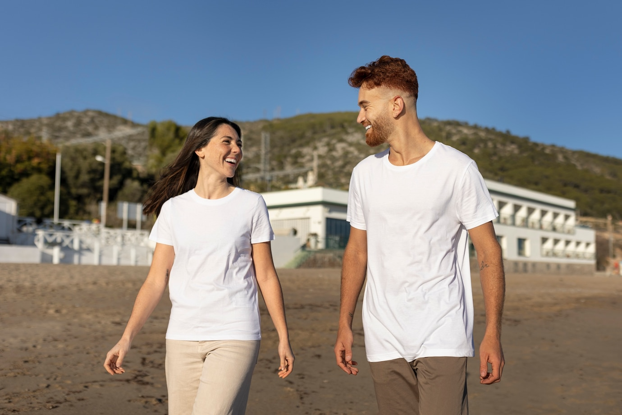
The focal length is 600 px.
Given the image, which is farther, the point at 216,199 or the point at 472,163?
the point at 216,199

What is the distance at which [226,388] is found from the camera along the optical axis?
2.63 meters

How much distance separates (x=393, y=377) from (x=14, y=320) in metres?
8.99

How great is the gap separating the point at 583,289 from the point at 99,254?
18.8 meters

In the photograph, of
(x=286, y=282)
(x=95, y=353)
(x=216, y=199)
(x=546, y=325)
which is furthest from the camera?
(x=286, y=282)

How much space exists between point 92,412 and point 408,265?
385 centimetres

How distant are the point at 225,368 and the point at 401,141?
1.25m

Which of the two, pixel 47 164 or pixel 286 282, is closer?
pixel 286 282

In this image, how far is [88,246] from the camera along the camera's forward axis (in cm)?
2598

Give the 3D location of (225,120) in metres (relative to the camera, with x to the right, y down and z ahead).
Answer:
(-0.45, -0.46, 3.20)

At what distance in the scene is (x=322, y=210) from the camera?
1399 inches

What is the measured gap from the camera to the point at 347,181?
7762 cm

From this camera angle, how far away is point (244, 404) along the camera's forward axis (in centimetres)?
279

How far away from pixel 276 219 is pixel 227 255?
117ft

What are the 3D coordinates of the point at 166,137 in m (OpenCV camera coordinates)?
(-13.84, -6.72, 57.78)

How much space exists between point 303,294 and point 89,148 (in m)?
41.5

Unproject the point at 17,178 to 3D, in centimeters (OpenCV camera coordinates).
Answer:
(-1975, -196, 4056)

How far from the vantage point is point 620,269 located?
4475cm

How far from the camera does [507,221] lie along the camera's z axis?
47719mm

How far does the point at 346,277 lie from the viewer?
2771 millimetres

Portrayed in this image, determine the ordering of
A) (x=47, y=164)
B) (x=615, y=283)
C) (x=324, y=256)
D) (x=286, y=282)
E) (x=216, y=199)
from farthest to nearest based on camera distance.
(x=47, y=164)
(x=324, y=256)
(x=615, y=283)
(x=286, y=282)
(x=216, y=199)

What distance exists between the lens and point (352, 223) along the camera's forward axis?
2.83 metres

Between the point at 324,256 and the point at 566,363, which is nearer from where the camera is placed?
the point at 566,363
